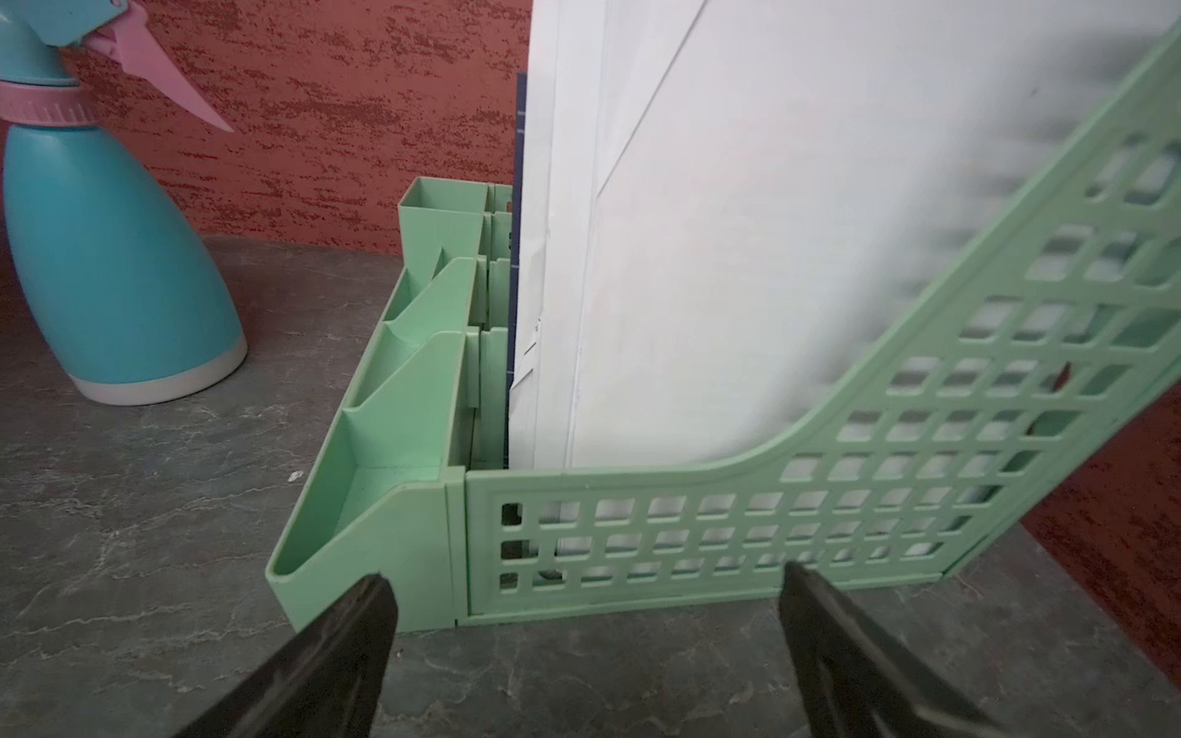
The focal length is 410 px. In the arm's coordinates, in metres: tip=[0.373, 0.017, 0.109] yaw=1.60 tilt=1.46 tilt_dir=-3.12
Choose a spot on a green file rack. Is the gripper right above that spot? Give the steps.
Green file rack: at (638, 535)
Going straight down, the gripper lands: below the image
Error right in the image ≈ 0.026 m
Error up in the image ≈ 0.052 m
Image right, in the arm's axes = (cos(yaw), sin(yaw)) = (cos(1.60), sin(1.60)) = (-0.029, 1.000)
Image up, in the arm's axes = (-sin(yaw), cos(yaw)) = (-1.000, -0.029)
Move = error right · image right + error up · image up = 0.026 · (-0.029, 1.000) + 0.052 · (-1.000, -0.029) = (-0.053, 0.024) m
Target = tip + move = (0.373, 0.017) + (-0.053, 0.024) = (0.320, 0.041) m
Length of the move = √((-0.053)² + 0.024²) = 0.058 m
Lined up (within 0.02 m)? 0.058 ≥ 0.02, so no
